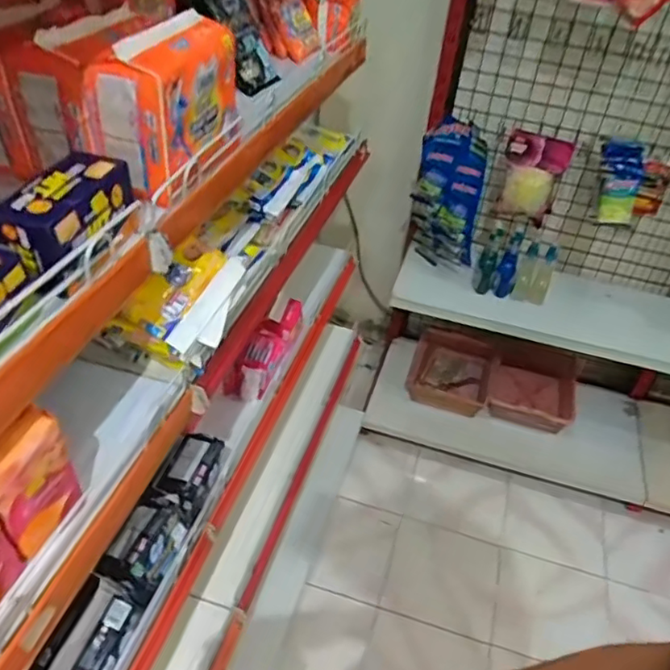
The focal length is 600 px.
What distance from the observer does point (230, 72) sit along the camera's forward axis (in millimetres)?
702

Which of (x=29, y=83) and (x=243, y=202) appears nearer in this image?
(x=29, y=83)

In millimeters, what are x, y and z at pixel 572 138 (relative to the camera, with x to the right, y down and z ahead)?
(611, -505, 1564)

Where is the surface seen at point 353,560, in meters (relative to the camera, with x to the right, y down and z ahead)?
(0.050, 0.610, 1.577)

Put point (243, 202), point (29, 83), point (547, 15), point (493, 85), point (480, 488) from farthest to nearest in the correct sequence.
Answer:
point (480, 488), point (493, 85), point (547, 15), point (243, 202), point (29, 83)

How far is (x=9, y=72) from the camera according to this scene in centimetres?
58.9

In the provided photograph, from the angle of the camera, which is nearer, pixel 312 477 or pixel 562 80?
pixel 562 80

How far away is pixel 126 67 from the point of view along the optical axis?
0.56m

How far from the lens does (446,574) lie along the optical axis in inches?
62.18

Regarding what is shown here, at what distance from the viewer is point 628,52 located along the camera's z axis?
54.67 inches

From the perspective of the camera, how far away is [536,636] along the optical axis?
146.3 cm

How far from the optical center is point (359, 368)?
2.10 m

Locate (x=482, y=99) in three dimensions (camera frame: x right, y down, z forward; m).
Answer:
(0.384, -0.610, 1.586)

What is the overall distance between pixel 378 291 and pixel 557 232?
2.191ft

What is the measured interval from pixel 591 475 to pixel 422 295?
2.368 feet

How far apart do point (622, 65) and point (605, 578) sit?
4.254ft

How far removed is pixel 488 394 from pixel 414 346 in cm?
32.2

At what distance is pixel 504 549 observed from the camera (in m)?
1.63

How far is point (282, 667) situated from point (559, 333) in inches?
43.04

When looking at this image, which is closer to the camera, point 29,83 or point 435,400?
point 29,83

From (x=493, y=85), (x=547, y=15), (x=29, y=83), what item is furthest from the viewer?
(x=493, y=85)

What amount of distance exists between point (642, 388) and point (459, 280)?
2.615ft

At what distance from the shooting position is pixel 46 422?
0.50 m
